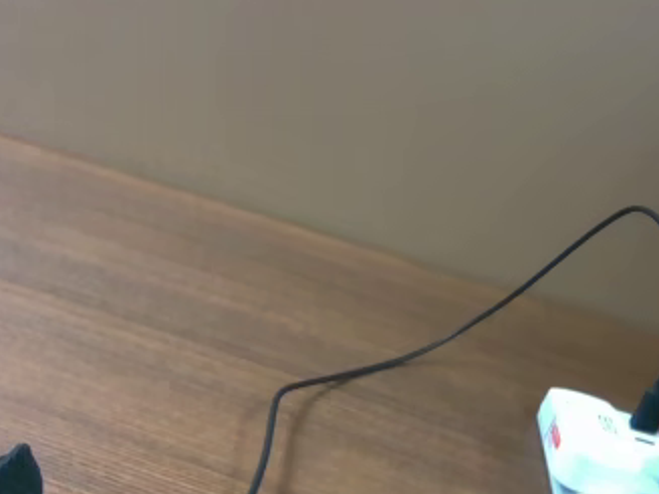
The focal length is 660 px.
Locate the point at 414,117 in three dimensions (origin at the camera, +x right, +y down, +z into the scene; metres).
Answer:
(0.076, -0.115, 0.583)

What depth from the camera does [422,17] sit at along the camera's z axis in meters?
0.548

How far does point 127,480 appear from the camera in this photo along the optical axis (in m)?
0.322

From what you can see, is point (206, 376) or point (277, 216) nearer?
point (206, 376)

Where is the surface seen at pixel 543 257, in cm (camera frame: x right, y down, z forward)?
(20.2, 0.9, 60.9)

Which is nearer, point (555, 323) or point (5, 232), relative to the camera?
point (5, 232)

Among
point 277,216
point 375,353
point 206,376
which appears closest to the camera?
point 206,376

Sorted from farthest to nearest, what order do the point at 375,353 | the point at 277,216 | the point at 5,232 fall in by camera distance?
the point at 277,216, the point at 5,232, the point at 375,353

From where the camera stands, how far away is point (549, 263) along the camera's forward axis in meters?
0.609

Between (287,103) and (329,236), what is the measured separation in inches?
5.16

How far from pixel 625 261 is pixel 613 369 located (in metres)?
0.117

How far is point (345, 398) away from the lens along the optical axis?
0.417 metres

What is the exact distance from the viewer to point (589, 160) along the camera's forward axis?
1.857ft

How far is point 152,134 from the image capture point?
64.2 centimetres

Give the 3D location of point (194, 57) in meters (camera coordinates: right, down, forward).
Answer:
(-0.123, -0.173, 0.603)

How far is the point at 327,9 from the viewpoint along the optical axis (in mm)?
561

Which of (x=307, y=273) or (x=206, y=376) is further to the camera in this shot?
(x=307, y=273)

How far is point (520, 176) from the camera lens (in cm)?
58.4

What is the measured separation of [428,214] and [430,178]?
0.117 ft

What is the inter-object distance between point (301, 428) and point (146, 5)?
0.413 m

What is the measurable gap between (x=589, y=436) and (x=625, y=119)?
313 mm

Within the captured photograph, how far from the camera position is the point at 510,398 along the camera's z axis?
0.459 metres

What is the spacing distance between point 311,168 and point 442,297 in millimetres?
173
